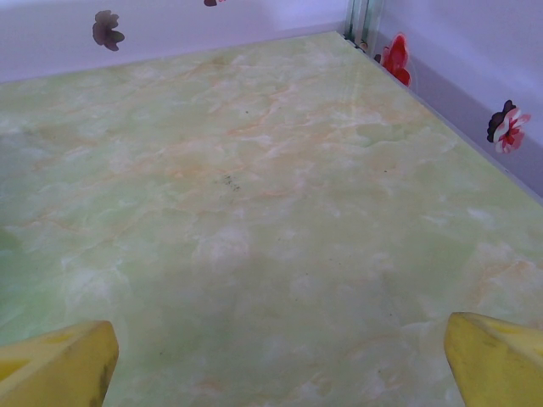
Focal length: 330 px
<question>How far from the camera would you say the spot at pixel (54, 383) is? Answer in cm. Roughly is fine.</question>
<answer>7 cm.</answer>
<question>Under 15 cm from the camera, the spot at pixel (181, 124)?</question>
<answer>No</answer>
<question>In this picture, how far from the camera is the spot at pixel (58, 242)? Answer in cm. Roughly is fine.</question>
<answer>Its depth is about 20 cm.</answer>
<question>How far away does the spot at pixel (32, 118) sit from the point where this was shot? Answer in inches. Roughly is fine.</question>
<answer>It's about 11 in away.</answer>
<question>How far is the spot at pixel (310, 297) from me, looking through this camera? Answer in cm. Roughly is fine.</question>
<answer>Looks like 17 cm.</answer>
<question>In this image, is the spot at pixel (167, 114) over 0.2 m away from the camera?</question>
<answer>Yes</answer>
